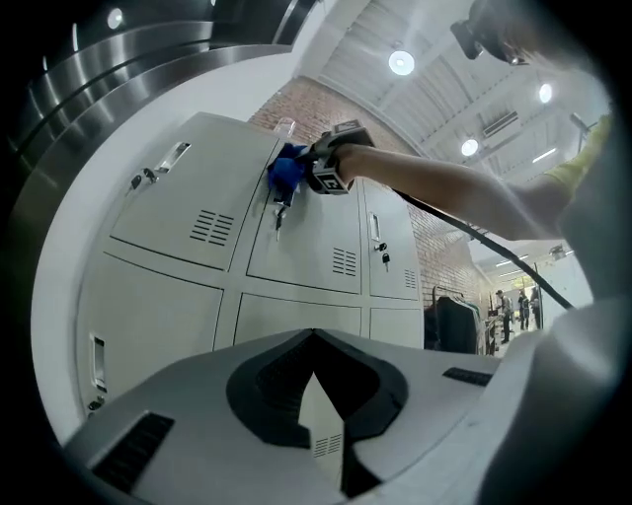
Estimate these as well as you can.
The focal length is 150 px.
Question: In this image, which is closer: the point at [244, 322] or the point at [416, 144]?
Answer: The point at [244, 322].

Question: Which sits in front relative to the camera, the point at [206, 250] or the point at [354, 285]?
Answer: The point at [206, 250].

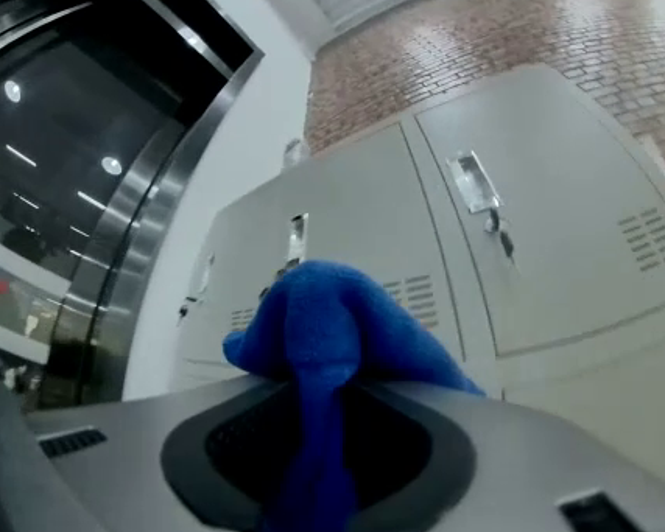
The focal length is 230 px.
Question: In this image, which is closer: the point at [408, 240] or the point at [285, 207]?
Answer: The point at [408, 240].

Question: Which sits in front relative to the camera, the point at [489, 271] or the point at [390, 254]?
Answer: The point at [489, 271].

